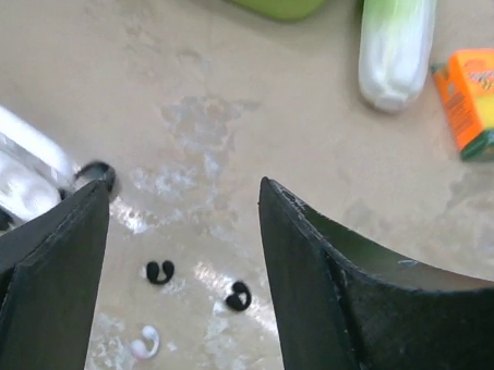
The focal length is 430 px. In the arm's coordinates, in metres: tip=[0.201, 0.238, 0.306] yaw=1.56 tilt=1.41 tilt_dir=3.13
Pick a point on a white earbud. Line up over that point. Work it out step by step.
White earbud: pixel (145, 341)
Spot straight below the gripper: (186, 314)
Error right in the image ≈ -0.037 m
Error up in the image ≈ -0.022 m
Image right, in the arm's axes = (cos(yaw), sin(yaw)) = (cos(1.56), sin(1.56)) = (0.011, 1.000)
Image up, in the arm's axes = (-sin(yaw), cos(yaw)) = (-1.000, 0.011)
Move = error right × image right + error up × image up = -0.037 × (0.011, 1.000) + (-0.022) × (-1.000, 0.011) = (0.022, -0.037) m
Goal = tip + move = (0.201, 0.238) + (0.022, -0.037) = (0.223, 0.201) m
Distance to move = √(0.022² + (-0.037)²) = 0.043 m
Lined up to begin with (within 0.02 m)? 0.043 ≥ 0.02, so no
